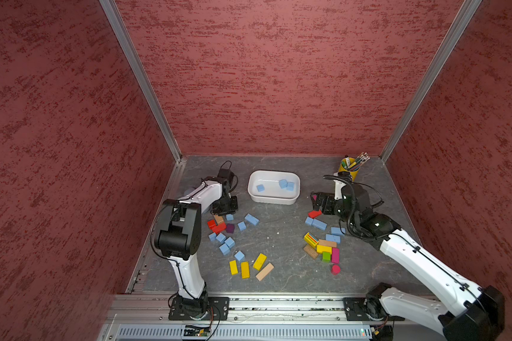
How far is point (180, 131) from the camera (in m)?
1.140
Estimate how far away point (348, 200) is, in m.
0.579
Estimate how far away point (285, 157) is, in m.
1.242
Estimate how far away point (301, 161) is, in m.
1.225
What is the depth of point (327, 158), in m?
1.231
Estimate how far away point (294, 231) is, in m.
0.946
